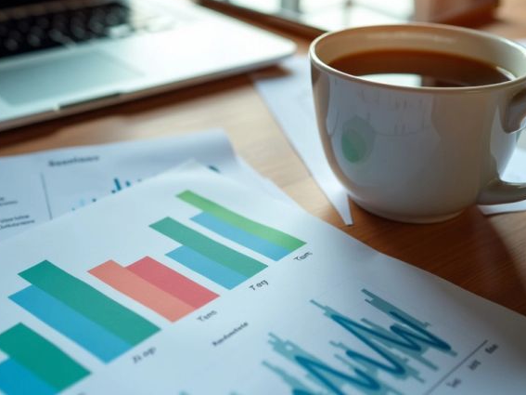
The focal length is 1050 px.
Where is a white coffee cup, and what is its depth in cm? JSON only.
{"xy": [434, 125], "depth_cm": 44.9}
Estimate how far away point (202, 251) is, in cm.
46.4
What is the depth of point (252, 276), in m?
0.45
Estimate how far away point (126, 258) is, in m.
0.46
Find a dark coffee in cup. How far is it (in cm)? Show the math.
Pixel: (420, 69)
Endpoints: (327, 63), (514, 74)
Apparent size = sqrt((514 - 327)^2 + (74 - 63)^2) = 187 px
Real size ≈ 9.1 cm
Depth = focal length * real size / apparent size = 1050 * 9.1 / 187 = 51.1 cm
